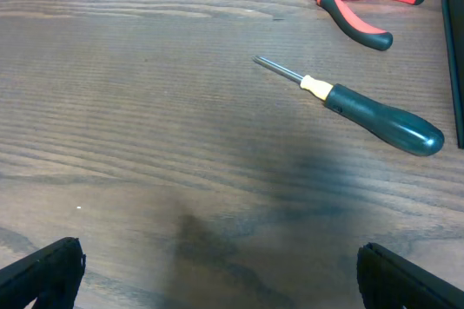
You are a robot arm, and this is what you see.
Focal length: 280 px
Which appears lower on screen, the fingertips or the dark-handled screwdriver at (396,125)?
In the shot, the fingertips appear lower than the dark-handled screwdriver at (396,125).
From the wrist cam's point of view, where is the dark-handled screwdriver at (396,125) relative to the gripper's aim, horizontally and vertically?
About 4.4 inches right and 0.4 inches up.
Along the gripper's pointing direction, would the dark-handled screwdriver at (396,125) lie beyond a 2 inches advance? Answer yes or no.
yes
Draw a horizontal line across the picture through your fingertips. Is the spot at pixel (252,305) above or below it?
The spot at pixel (252,305) appears below the fingertips in the picture.
